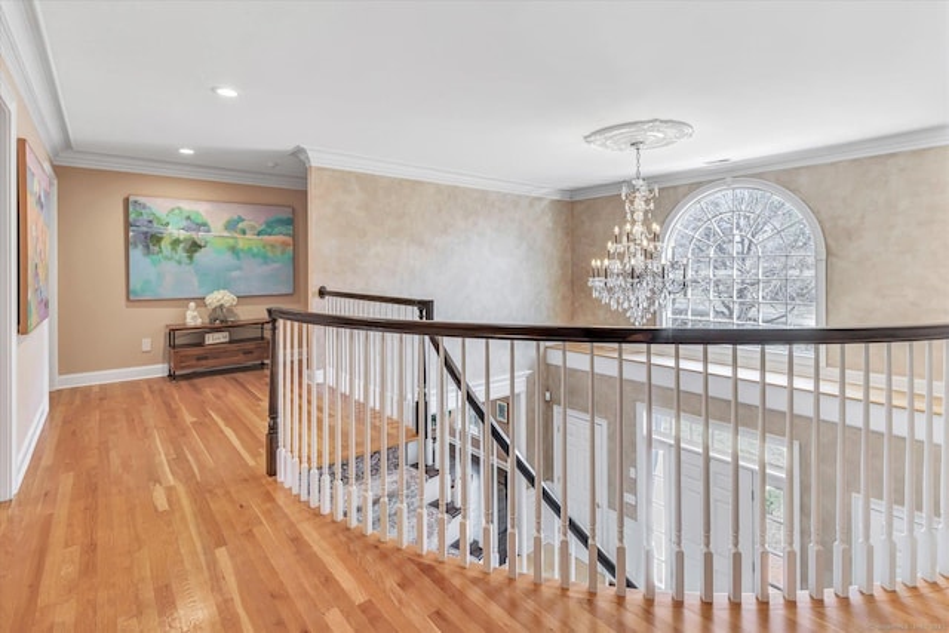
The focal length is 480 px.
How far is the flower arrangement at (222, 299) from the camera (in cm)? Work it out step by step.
Endpoints: (204, 300), (237, 298)
True size: about 38.1 cm
Apparent size = sqrt((237 - 204)^2 + (300 - 298)^2) = 33 px
Distance from the camera = focal length * true size / apparent size = 480 * 38.1 / 33 = 554.2 cm
